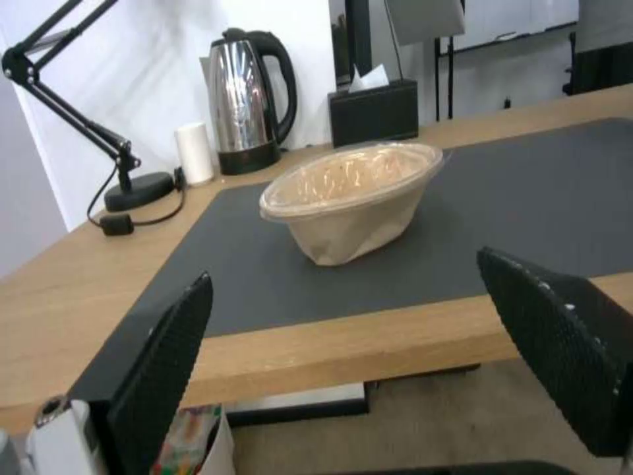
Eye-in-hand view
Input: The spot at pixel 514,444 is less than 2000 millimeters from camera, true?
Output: yes
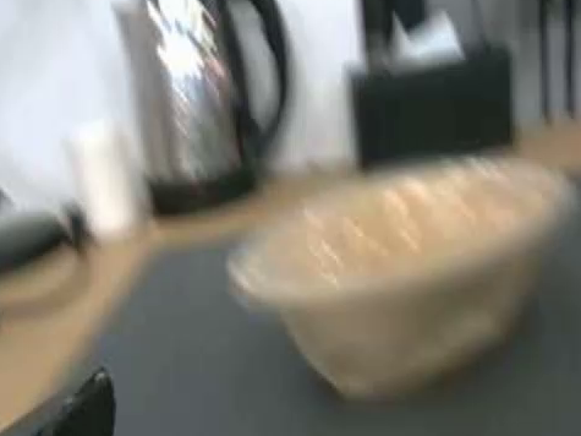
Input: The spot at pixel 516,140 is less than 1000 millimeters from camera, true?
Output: yes
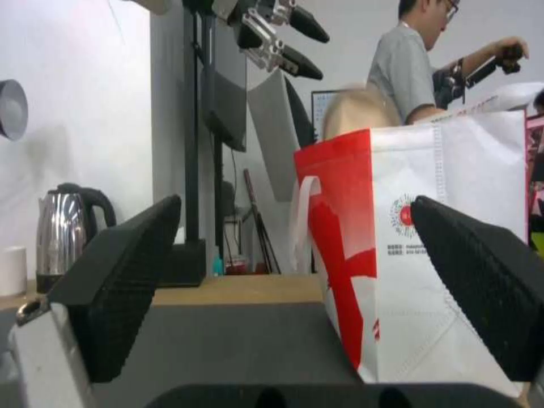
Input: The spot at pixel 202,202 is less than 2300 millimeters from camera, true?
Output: yes
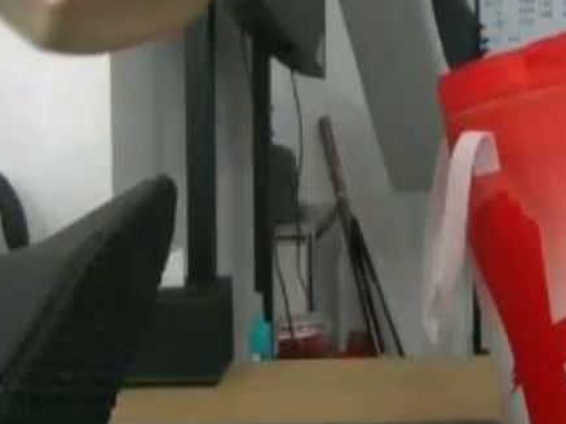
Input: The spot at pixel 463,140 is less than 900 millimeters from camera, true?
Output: yes
